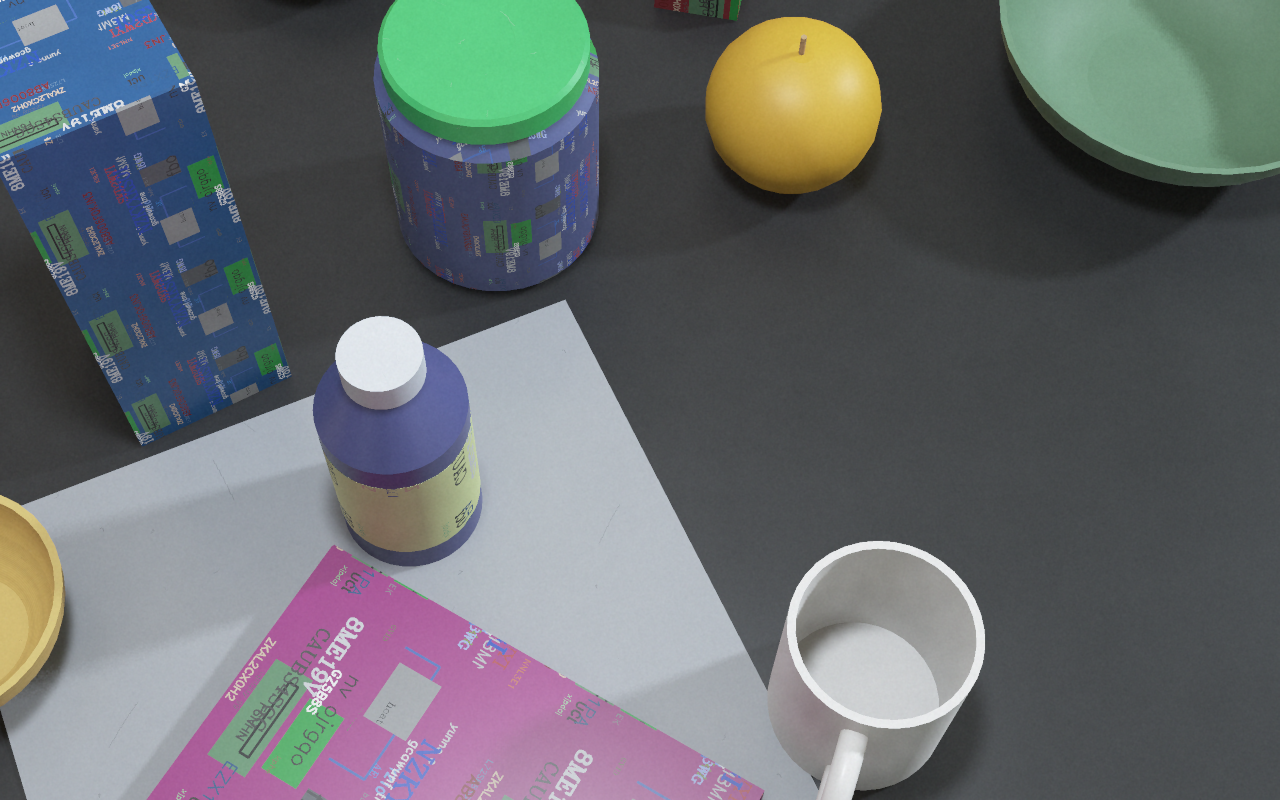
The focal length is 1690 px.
(1) Which is closer: the point at (246,696), the point at (791,301)?
Solution: The point at (246,696)
(2) Which is closer: the point at (835,445), the bottle located at (399,443)?
Solution: The bottle located at (399,443)
(3) Which is closer: the point at (1158,39), the jar located at (491,136)?
Solution: The jar located at (491,136)
(4) What's the range from the camera to the point at (825,611)? Roughly is fine.
Solution: 0.64 m
